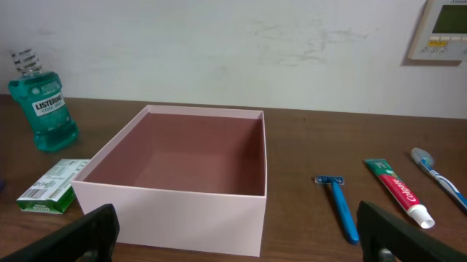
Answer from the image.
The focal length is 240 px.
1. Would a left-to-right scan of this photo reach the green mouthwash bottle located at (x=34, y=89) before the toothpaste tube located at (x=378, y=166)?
yes
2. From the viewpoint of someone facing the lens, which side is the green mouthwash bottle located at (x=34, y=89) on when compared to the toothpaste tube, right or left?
right
